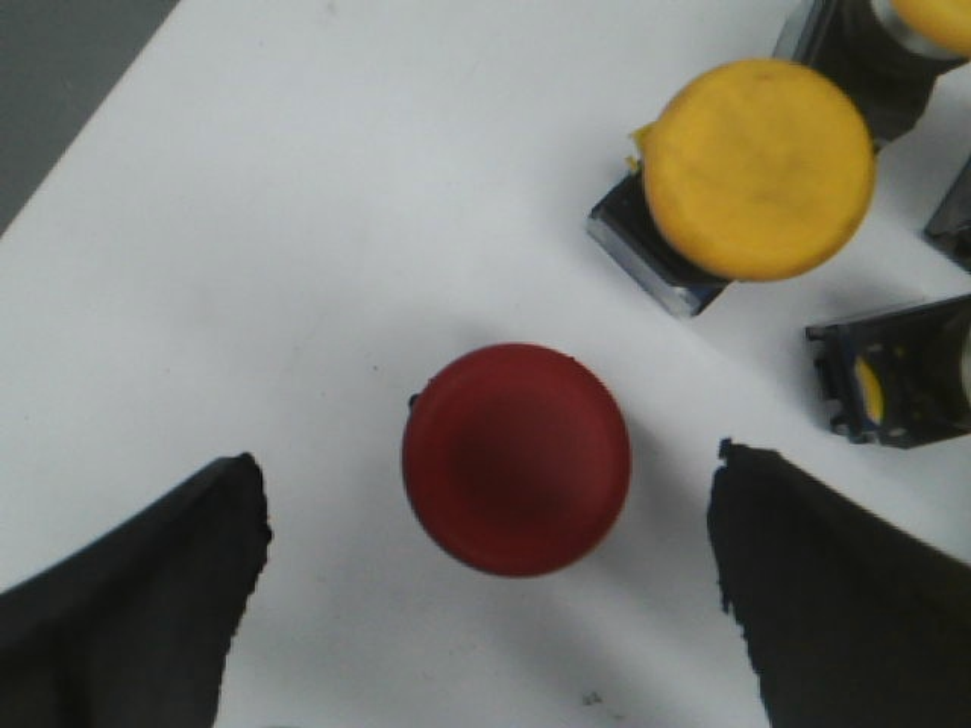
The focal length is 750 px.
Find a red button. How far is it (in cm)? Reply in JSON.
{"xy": [518, 446], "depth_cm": 12.4}
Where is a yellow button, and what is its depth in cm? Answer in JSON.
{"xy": [760, 163], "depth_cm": 12.5}
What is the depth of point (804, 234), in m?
0.12
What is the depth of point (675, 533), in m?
0.20
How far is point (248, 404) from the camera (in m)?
0.20
